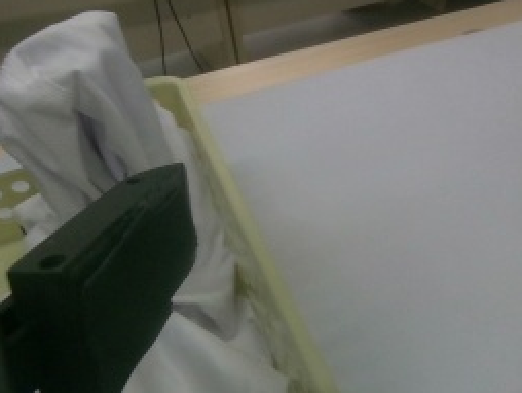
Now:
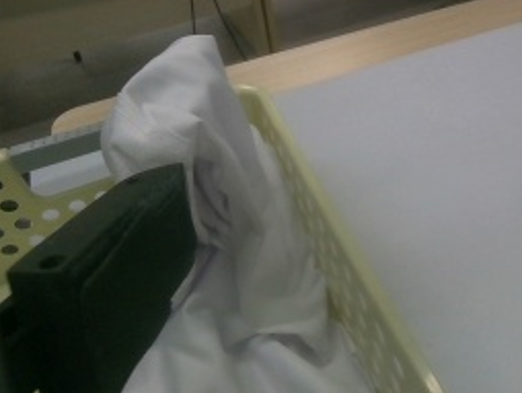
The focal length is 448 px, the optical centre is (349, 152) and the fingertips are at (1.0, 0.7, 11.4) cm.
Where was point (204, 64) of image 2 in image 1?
[100, 35]
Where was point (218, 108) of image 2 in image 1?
[111, 73]
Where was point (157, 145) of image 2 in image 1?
[35, 94]
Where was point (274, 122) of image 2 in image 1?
[188, 108]
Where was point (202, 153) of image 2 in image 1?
[83, 105]
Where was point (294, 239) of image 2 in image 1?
[202, 215]
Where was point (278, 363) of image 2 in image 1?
[175, 332]
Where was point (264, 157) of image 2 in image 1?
[174, 137]
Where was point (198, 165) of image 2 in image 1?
[91, 126]
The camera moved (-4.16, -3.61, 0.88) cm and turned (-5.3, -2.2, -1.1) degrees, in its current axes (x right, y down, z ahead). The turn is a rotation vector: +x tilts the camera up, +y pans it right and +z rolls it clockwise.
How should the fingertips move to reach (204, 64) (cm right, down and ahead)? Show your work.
Match in image 1: (100, 35)
Lens distortion: small
With the camera's turn undone = (100, 35) rotated by (5.3, 2.2, 1.1) degrees = (118, -12)
Shift in x = 118 - 204 = -86 px
Pixels from centre = 118 - 349 = -231 px
Depth = (focal length * move right - pixels from centre * move ahead) / shift = (448 * (-4.16) - (-231) * 0.88) / (-86) = (-1863.68 - (-203.28)) / (-86) = -1660.4 / (-86) = 19.3 cm
Right of the camera = (x - centre x) * depth / focal length = (204 - 349) * 19.3 / 448 = -6.2 cm
Down from the camera = (y - centre y) * depth / focal length = (64 - 152) * 19.3 / 448 = -3.8 cm
Offset = (right, down, depth) - fingertips = (-6.2, -3.8, 19.3) - (1.0, 0.7, 11.4) = (-7.2, -4.5, 7.9) cm
Between the fingers? no
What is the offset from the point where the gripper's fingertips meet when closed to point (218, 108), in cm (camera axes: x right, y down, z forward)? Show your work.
Match in image 1: (111, 73)
Lens distortion: small
With the camera's turn undone = (111, 73) rotated by (5.3, 2.2, 1.1) degrees = (130, 27)
Shift in x = 130 - 218 = -88 px
Pixels from centre = 130 - 349 = -219 px
Depth = (focal length * move right - pixels from centre * move ahead) / shift = (448 * (-4.16) - (-219) * 0.88) / (-88) = (-1863.68 - (-192.72)) / (-88) = -1670.96 / (-88) = 19.0 cm
Right of the camera = (x - centre x) * depth / focal length = (218 - 349) * 19.0 / 448 = -5.6 cm
Down from the camera = (y - centre y) * depth / focal length = (108 - 152) * 19.0 / 448 = -1.9 cm
Offset = (right, down, depth) - fingertips = (-5.6, -1.9, 19.0) - (1.0, 0.7, 11.4) = (-6.6, -2.6, 7.6) cm
Between the fingers? no
